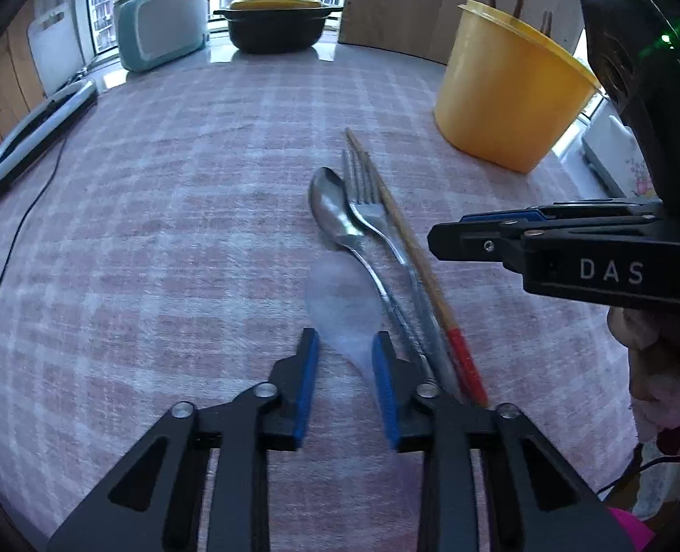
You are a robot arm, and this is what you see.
How far does the camera sit from the spot at pixel (421, 83)? Roughly is fine.
11 inches
Depth estimate for the spot at pixel (248, 335), please. Roughly is fine.
5 inches
Is the spot at pixel (289, 486) more remote from the camera than the spot at pixel (382, 319)? Answer yes or no.
no
Work out how far the spot at pixel (428, 121) is from the spot at pixel (449, 338). Roughly is fine.
8 inches
What's the depth of the spot at pixel (428, 121) in this frame? Roughly is fine.
9 inches
Estimate how far from the lens the spot at pixel (160, 390) is. Roughly is fine.
4 inches
Along the viewing direction, how far away is the spot at pixel (449, 338)? Roughly is fine.
5 inches
